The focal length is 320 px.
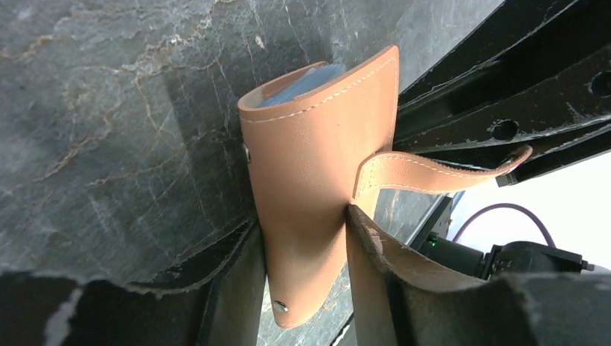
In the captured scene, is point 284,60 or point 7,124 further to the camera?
point 284,60

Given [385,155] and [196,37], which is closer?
[196,37]

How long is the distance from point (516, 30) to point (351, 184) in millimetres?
88

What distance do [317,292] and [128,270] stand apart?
0.264 ft

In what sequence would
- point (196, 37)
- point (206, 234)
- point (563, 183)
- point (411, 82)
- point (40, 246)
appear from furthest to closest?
point (563, 183) > point (411, 82) > point (206, 234) > point (196, 37) > point (40, 246)

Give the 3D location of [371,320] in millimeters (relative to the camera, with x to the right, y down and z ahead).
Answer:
(16, 35, 77)

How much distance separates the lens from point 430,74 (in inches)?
5.90

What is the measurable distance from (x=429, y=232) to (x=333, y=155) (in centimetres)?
30.8

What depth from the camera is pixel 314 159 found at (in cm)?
11.2

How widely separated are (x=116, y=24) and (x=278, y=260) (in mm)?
98

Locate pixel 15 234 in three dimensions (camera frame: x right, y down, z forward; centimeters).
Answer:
(-7.2, 1.5, 8.1)

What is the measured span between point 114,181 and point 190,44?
0.160 feet

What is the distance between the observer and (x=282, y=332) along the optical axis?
192 mm

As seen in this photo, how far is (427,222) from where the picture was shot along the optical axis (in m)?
0.394

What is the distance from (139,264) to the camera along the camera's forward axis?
0.109m

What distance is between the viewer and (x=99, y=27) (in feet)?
0.274

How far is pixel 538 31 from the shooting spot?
0.119 metres

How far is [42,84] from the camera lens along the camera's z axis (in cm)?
7.7

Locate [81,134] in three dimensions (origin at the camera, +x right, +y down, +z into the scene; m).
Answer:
(-0.060, -0.010, 0.086)

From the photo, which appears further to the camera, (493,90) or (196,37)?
(493,90)

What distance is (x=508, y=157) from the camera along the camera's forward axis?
156 mm

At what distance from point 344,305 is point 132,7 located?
0.238 meters

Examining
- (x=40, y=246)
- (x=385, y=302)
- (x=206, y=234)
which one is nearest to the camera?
(x=385, y=302)
